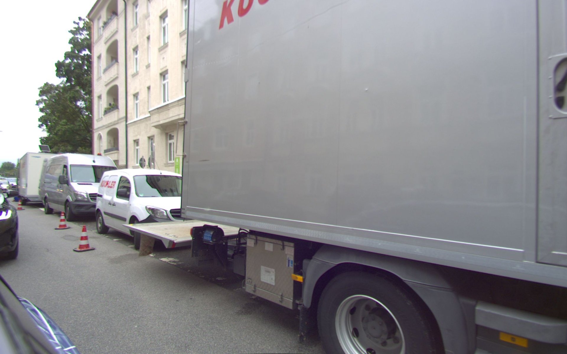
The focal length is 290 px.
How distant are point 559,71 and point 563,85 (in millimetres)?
65

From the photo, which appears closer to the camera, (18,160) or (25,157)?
(25,157)

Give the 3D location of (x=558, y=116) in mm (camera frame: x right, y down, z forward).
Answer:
(1281, -264, 1348)

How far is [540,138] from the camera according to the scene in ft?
4.49

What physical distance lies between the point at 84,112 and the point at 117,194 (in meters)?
47.6

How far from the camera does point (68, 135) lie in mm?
39726

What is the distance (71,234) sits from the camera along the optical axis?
8.16 m

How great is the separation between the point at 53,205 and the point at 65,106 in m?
36.8

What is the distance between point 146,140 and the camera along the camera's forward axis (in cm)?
2172

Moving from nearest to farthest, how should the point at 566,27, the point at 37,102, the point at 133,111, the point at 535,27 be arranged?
1. the point at 566,27
2. the point at 535,27
3. the point at 133,111
4. the point at 37,102

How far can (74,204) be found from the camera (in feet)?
33.5

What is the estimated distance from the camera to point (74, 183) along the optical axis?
10.6m

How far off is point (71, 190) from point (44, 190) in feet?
13.8

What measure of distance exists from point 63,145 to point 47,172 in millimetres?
31004

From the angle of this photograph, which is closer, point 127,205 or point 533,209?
point 533,209

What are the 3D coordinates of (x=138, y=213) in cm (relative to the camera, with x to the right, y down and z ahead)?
(-293, 76, 613)

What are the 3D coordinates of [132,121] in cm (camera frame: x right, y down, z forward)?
(-1181, -430, 2368)

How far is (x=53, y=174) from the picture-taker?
1264 cm

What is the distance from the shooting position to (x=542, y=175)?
4.50 feet

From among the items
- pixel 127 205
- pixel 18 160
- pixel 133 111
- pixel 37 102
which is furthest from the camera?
pixel 37 102

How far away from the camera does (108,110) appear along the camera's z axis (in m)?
27.1

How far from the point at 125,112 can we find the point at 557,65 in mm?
27589
